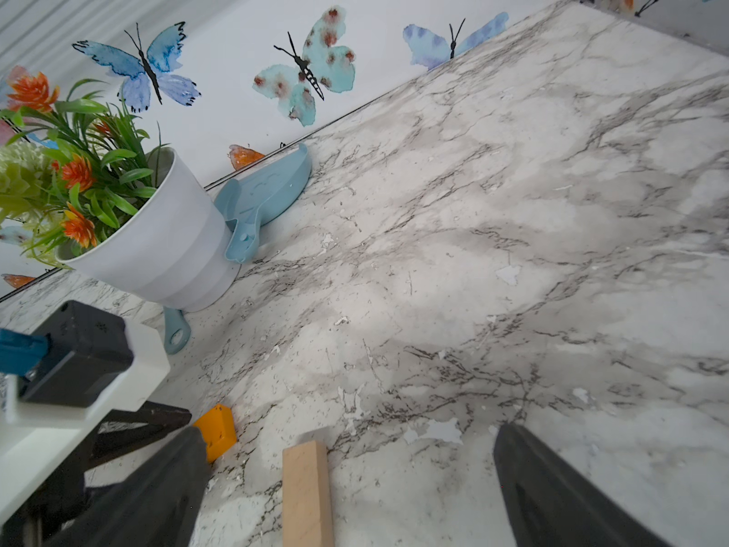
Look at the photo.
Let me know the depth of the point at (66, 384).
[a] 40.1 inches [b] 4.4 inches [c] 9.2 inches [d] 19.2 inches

[b]

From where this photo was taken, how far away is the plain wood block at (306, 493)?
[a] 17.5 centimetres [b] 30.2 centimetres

[a]

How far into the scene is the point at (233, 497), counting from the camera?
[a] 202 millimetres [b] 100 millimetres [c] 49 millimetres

[a]

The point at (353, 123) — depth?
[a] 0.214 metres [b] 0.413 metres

[b]

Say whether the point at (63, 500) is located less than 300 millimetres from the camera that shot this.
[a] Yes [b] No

[a]

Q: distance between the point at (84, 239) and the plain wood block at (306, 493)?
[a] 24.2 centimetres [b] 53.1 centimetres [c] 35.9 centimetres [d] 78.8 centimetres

[a]

